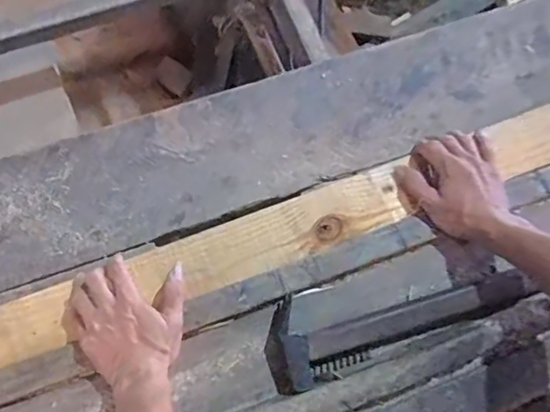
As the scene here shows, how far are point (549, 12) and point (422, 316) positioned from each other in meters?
0.50

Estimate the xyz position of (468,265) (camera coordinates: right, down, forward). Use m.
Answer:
(0.225, 0.073, 0.650)

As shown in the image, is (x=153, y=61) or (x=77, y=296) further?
(x=153, y=61)

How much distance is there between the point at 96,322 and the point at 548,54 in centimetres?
71.4

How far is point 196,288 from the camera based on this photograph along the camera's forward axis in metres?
0.58

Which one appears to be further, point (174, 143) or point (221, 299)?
point (174, 143)

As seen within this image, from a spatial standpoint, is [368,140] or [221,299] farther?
[368,140]

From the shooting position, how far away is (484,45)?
2.628 feet

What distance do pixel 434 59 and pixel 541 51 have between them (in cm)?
15.6

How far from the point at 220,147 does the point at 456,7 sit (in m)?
1.29

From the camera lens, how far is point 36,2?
138.8 cm

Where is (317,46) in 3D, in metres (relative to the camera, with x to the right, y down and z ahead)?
(0.054, -0.225, 0.773)

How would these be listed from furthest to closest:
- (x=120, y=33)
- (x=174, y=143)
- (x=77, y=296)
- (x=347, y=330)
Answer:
1. (x=120, y=33)
2. (x=174, y=143)
3. (x=347, y=330)
4. (x=77, y=296)

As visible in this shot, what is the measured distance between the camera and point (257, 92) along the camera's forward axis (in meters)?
0.70

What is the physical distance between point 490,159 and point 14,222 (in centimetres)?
58.9

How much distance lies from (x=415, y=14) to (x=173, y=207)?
4.246ft

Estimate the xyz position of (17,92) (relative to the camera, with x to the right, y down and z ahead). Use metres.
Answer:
(-0.397, -0.176, 0.753)

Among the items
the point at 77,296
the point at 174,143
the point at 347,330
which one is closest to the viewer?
the point at 77,296

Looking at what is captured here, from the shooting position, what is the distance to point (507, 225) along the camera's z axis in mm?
595

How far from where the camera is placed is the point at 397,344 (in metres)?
0.60

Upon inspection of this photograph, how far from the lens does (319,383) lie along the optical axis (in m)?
0.55

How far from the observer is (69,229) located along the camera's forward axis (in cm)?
60.0

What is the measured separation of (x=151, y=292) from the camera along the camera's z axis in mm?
568
